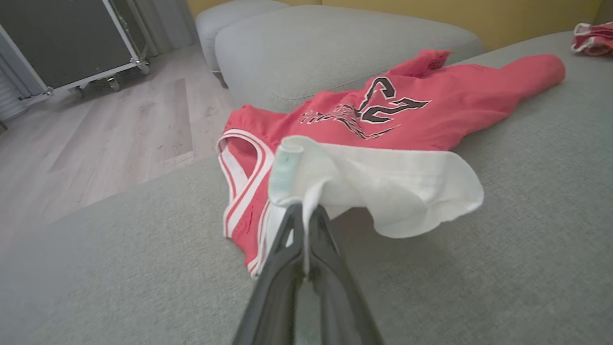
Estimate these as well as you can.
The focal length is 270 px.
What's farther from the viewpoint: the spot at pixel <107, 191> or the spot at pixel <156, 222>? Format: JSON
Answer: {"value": "spot at pixel <107, 191>"}
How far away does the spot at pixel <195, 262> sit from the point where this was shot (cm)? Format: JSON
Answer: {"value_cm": 20.7}
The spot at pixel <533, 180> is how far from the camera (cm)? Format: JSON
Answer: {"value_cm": 20.6}
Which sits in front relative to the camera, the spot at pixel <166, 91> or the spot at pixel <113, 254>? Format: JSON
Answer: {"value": "spot at pixel <113, 254>"}
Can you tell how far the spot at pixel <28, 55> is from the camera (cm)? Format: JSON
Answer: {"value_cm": 176.4}
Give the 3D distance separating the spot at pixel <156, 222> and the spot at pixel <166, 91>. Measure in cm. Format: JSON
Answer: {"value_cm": 186.9}
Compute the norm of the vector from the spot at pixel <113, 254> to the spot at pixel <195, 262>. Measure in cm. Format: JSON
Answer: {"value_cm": 9.1}
